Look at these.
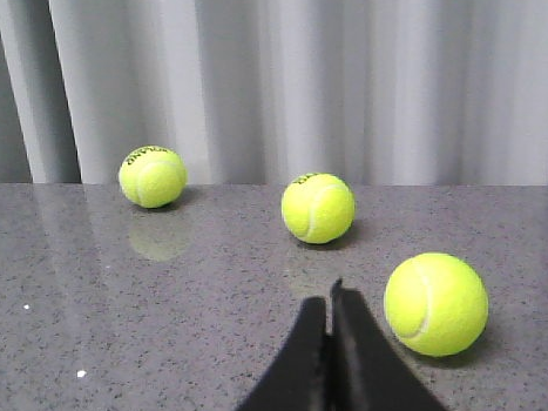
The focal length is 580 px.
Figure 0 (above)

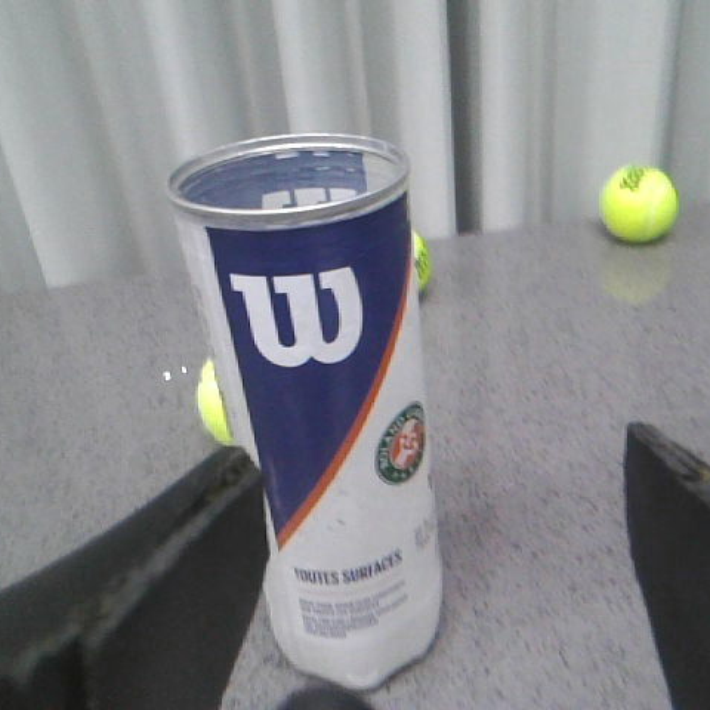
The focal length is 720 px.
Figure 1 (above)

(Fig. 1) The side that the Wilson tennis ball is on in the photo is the right.
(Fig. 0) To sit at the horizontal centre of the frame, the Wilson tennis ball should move left.
